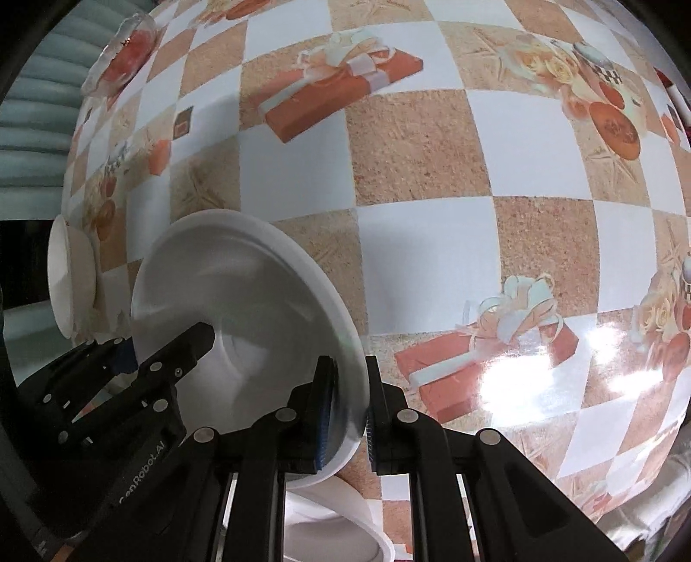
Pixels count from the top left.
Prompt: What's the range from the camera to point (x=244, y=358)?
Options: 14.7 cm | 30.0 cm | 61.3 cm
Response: 14.7 cm

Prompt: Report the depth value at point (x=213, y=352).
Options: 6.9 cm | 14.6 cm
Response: 14.6 cm

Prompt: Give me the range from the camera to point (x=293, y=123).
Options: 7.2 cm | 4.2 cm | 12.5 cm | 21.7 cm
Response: 12.5 cm

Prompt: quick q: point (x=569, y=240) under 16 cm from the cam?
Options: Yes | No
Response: Yes

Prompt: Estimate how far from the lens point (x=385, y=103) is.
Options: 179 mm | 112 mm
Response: 112 mm

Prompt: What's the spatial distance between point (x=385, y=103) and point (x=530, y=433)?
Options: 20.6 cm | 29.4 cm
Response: 20.6 cm

